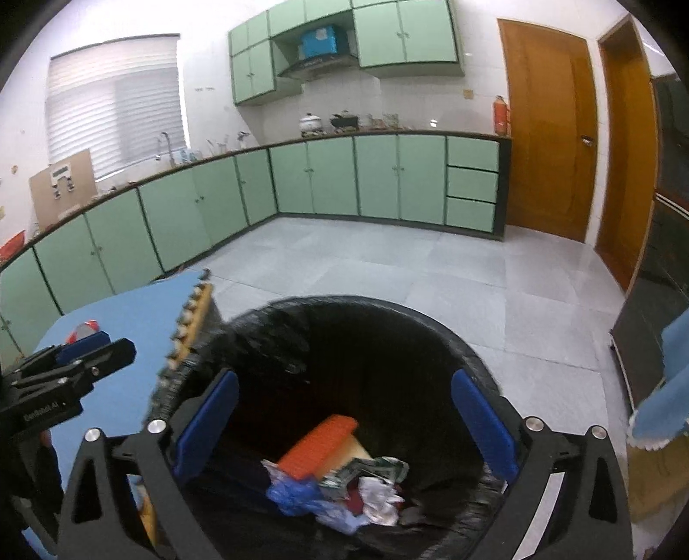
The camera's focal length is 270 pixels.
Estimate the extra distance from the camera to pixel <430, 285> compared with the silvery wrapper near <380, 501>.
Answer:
Close to 106.8 cm.
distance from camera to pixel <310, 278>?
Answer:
It's roughly 148.7 cm from the lens.
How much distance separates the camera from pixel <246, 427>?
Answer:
Around 29.7 cm.
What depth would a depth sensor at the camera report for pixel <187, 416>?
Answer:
6.7 cm.
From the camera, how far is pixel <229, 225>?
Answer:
213.5 cm.
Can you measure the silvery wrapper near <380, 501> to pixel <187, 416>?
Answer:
Looks like 31.4 cm.
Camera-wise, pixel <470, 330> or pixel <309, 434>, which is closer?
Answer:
pixel <309, 434>
